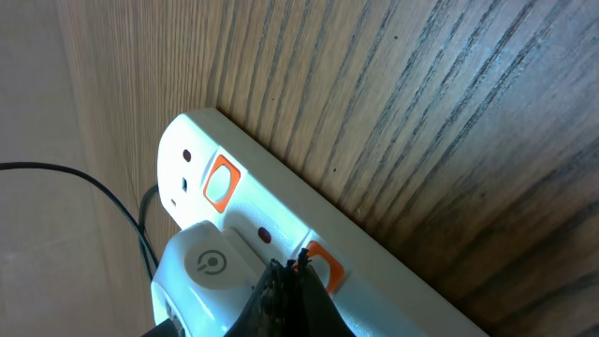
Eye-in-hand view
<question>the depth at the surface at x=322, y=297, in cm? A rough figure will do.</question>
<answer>The depth is 7cm.</answer>
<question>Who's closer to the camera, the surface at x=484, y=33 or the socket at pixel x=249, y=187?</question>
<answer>That would be the surface at x=484, y=33.</answer>
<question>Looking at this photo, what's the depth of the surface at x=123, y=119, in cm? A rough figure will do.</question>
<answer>26cm from the camera.</answer>
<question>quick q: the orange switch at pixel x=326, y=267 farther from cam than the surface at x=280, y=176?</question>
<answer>Nope.</answer>
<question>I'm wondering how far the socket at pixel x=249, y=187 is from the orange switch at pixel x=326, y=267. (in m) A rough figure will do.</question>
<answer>approx 0.04m</answer>
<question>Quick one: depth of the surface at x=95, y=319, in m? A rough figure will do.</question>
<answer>That's 0.65m.</answer>
